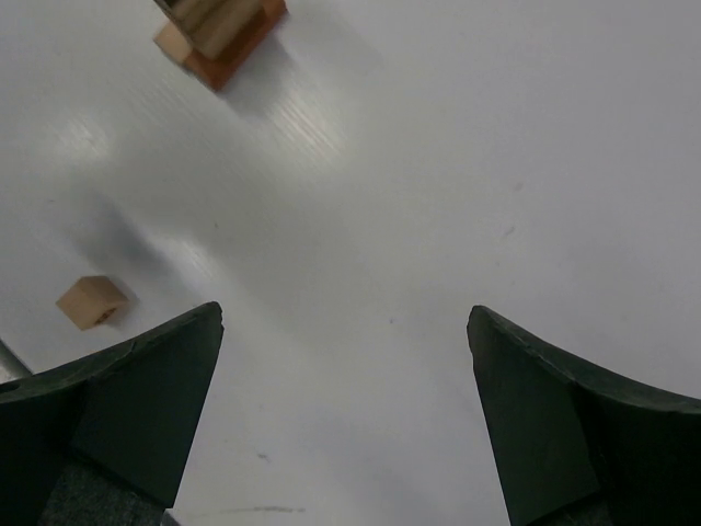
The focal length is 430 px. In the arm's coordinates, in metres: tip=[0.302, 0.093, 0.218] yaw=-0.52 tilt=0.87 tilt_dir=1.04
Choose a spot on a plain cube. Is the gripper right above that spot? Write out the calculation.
Plain cube: at (93, 298)
Going straight down, the gripper lands at: (350, 282)
Error right in the picture: about -0.196 m
Error up in the picture: about -0.012 m
Picture right, in the arm's axes = (cos(yaw), sin(yaw)) = (cos(-0.52), sin(-0.52)) = (0.868, -0.497)
Picture up, in the arm's axes = (-sin(yaw), cos(yaw)) = (0.497, 0.868)
Move = error right * picture right + error up * picture up = -0.196 * (0.868, -0.497) + (-0.012) * (0.497, 0.868) = (-0.176, 0.087) m
Target = tip + move = (0.302, 0.093) + (-0.176, 0.087) = (0.126, 0.180) m
Distance to move = sqrt((-0.176)^2 + 0.087^2) = 0.196 m
Lined up (within 0.02 m)? 0.196 >= 0.02, so no
